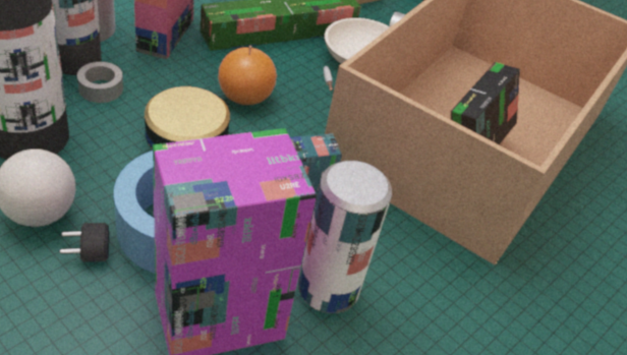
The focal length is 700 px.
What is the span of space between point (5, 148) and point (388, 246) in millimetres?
371

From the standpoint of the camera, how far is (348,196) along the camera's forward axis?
50.0 centimetres

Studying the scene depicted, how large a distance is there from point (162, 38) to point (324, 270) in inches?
14.79

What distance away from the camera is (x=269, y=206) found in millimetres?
438

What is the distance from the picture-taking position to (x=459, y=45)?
898 mm

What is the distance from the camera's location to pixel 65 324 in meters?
0.542

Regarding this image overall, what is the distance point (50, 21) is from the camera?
0.584 meters

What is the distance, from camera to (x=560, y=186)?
2.449 feet

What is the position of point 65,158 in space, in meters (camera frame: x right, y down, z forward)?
(-0.242, -0.019, 0.669)

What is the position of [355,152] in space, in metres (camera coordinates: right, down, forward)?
(0.041, -0.025, 0.682)

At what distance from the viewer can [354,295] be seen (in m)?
0.579

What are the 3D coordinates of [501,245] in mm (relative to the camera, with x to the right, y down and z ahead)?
(169, 61, 638)

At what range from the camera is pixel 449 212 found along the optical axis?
65.3cm

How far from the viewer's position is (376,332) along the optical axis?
22.96 inches
